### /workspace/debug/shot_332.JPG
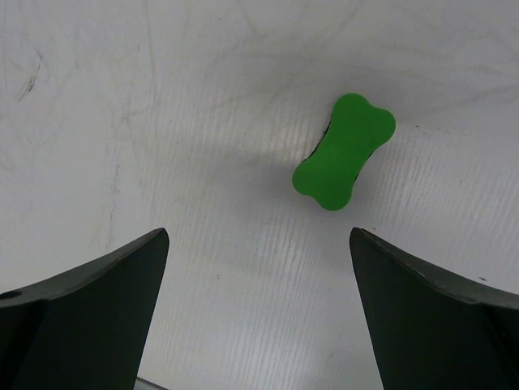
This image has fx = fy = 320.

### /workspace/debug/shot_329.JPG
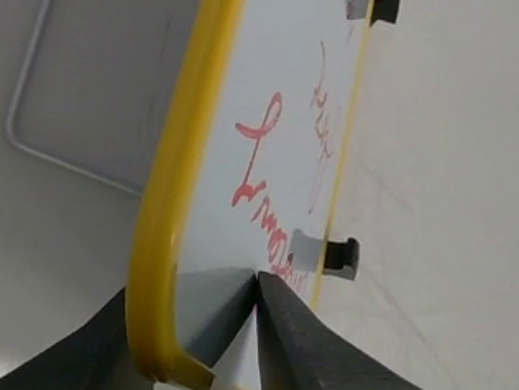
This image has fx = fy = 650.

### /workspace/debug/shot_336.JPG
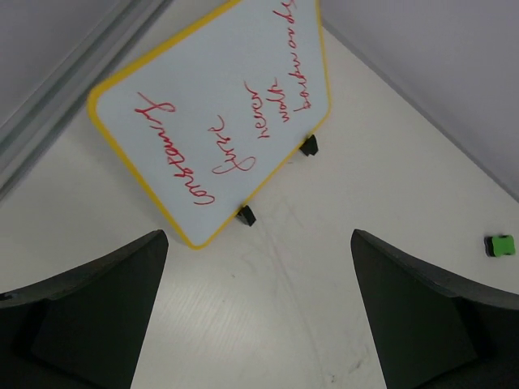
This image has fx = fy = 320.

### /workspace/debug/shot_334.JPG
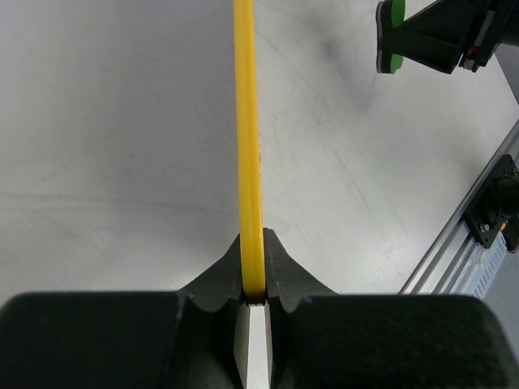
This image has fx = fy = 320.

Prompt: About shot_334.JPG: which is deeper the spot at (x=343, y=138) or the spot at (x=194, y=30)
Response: The spot at (x=343, y=138)

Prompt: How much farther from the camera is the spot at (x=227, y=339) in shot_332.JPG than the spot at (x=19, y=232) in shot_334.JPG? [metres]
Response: 0.046 m

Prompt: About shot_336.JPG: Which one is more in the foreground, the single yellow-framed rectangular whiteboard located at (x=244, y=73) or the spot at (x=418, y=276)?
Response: The spot at (x=418, y=276)

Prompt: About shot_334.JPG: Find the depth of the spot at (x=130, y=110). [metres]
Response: Roughly 0.264 m

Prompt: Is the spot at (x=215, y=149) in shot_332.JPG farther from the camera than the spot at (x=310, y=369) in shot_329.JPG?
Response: Yes

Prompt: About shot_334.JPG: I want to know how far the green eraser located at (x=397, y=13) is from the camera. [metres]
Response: Roughly 0.315 m

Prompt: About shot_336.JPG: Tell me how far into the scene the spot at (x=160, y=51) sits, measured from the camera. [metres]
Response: Roughly 0.264 m

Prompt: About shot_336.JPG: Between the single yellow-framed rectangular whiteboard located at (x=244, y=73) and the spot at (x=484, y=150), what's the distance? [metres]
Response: Roughly 0.575 m

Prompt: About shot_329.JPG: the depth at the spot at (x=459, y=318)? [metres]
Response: Roughly 0.409 m

